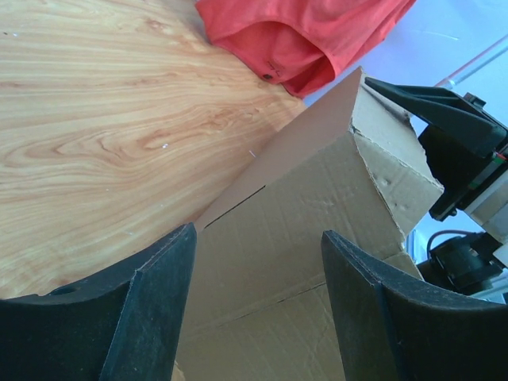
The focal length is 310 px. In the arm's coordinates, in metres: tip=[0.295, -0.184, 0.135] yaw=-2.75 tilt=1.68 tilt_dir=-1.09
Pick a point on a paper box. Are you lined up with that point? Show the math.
Paper box: at (317, 182)
Where the gripper would land if lowered straight down: (141, 322)
Offset right in the image ≈ 0.014 m
Offset up in the image ≈ 0.021 m
Image right, in the arm's axes = (cos(yaw), sin(yaw)) = (cos(-2.75), sin(-2.75)) = (-0.924, -0.382)
Image up, in the arm's axes = (-sin(yaw), cos(yaw)) = (0.382, -0.924)
Move = offset right * image right + offset up * image up = 0.014 * (-0.924, -0.382) + 0.021 * (0.382, -0.924) = (-0.005, -0.025) m
Target = tip + move = (0.295, -0.184) + (-0.005, -0.025) = (0.290, -0.209) m
Distance to move = sqrt((-0.005)^2 + (-0.025)^2) = 0.025 m
Lined up (within 0.02 m)? 0.025 >= 0.02, so no
